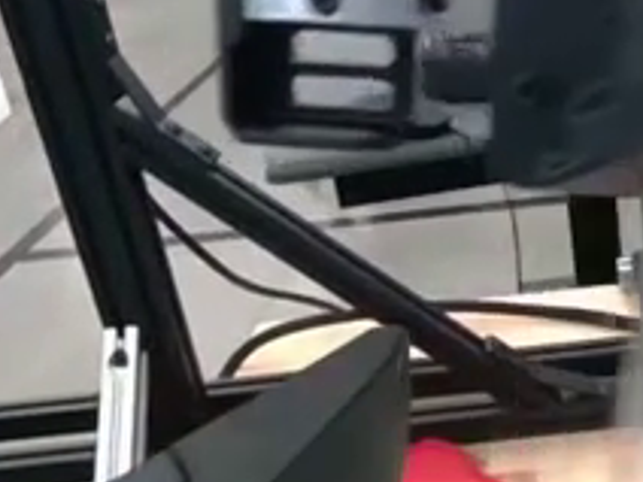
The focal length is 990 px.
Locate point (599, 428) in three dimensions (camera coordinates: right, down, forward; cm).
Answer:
(16.9, 11.7, 59.0)

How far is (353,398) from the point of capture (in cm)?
8.8

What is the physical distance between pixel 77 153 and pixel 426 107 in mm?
409

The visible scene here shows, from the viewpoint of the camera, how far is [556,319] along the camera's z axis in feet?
2.30

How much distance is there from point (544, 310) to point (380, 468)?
2.072 feet

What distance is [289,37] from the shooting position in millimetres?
189

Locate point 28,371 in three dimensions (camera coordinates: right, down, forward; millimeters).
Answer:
(-706, 325, 2738)

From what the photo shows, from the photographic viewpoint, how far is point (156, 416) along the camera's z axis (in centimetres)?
63.2

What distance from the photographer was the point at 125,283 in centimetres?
59.9

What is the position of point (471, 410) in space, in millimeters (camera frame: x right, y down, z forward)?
(94, 106, 615)

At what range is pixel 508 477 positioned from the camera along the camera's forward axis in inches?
22.54

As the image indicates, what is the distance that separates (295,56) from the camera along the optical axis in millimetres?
190

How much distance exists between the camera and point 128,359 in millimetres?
608

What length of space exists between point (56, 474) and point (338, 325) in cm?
21.1

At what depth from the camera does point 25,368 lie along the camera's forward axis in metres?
2.74
